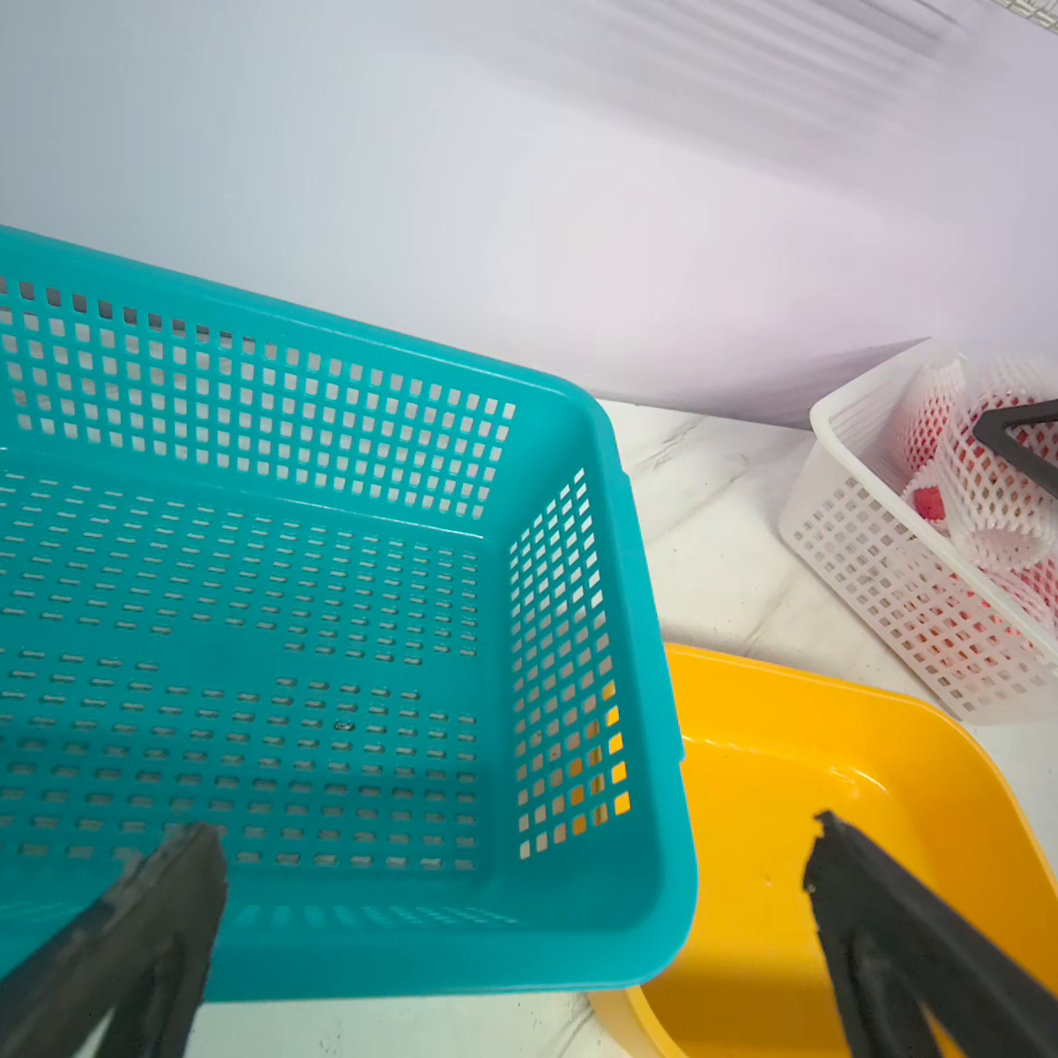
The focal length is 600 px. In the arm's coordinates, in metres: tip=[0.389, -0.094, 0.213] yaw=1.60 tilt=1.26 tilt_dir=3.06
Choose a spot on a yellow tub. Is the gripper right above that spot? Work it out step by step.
Yellow tub: pixel (801, 743)
Where the gripper would land: (417, 967)
Gap right in the image ≈ 0.237 m
Gap up in the image ≈ 0.129 m
Image right, in the arm's axes = (cos(yaw), sin(yaw)) = (cos(1.60), sin(1.60)) = (-0.029, 1.000)
Image up, in the arm's axes = (-sin(yaw), cos(yaw)) = (-1.000, -0.029)
Move = gap right * image right + gap up * image up = 0.237 * (-0.029, 1.000) + 0.129 * (-1.000, -0.029) = (-0.136, 0.233) m
New position = tip + move = (0.389, -0.094) + (-0.136, 0.233) = (0.253, 0.139) m
Distance to move = sqrt((-0.136)^2 + 0.233^2) = 0.270 m
Lined up (within 0.02 m)? 0.270 >= 0.02, so no
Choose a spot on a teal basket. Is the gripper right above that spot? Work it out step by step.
Teal basket: pixel (144, 548)
Where the gripper would land: (417, 967)
Gap right in the image ≈ -0.146 m
Gap up in the image ≈ 0.175 m
Image right, in the arm's axes = (cos(yaw), sin(yaw)) = (cos(1.60), sin(1.60)) = (-0.029, 1.000)
Image up, in the arm's axes = (-sin(yaw), cos(yaw)) = (-1.000, -0.029)
Move = gap right * image right + gap up * image up = -0.146 * (-0.029, 1.000) + 0.175 * (-1.000, -0.029) = (-0.171, -0.151) m
New position = tip + move = (0.389, -0.094) + (-0.171, -0.151) = (0.218, -0.245) m
Distance to move = sqrt((-0.171)^2 + (-0.151)^2) = 0.228 m
Lined up (within 0.02 m)? 0.228 >= 0.02, so no
